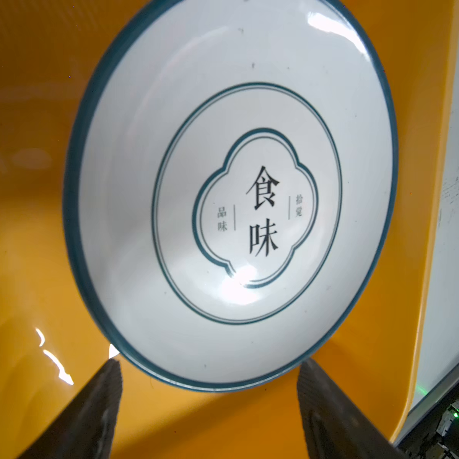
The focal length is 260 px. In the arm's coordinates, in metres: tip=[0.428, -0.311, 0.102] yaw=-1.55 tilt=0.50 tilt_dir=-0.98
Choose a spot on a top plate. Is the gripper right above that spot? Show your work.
Top plate: pixel (231, 173)
Where the gripper would land: (183, 327)
Offset right in the picture ≈ 0.028 m
Offset up in the picture ≈ 0.066 m
Picture right, in the arm's axes = (cos(yaw), sin(yaw)) = (cos(-1.55), sin(-1.55)) = (0.021, -1.000)
Picture up, in the arm's axes = (-sin(yaw), cos(yaw)) = (1.000, 0.021)
Move = offset right × picture right + offset up × picture up = 0.028 × (0.021, -1.000) + 0.066 × (1.000, 0.021) = (0.067, -0.027) m
New position = tip + move = (0.428, -0.311) + (0.067, -0.027) = (0.495, -0.338) m
Distance to move = √(0.067² + (-0.027)²) = 0.072 m
Lined up (within 0.02 m)? 0.072 ≥ 0.02, so no
